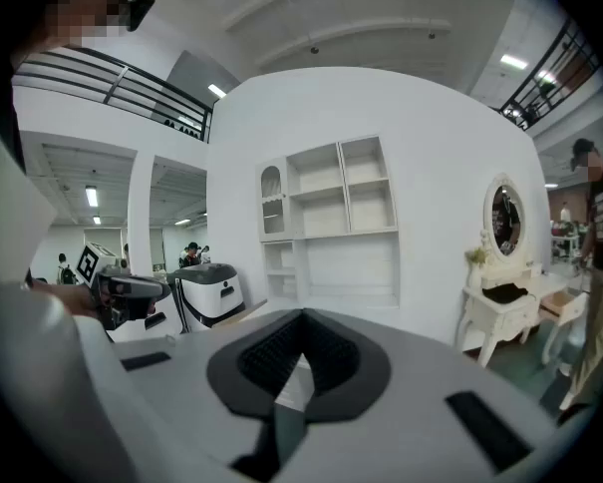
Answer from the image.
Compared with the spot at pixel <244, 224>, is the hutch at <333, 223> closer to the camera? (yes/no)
yes

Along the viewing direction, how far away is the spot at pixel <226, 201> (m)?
approx. 1.650 m

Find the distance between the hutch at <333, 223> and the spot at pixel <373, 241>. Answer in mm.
approx. 341 mm

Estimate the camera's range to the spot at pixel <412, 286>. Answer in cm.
approx. 95.0 cm

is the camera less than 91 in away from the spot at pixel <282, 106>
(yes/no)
yes

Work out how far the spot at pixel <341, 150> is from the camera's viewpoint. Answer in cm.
approx. 88.2 cm

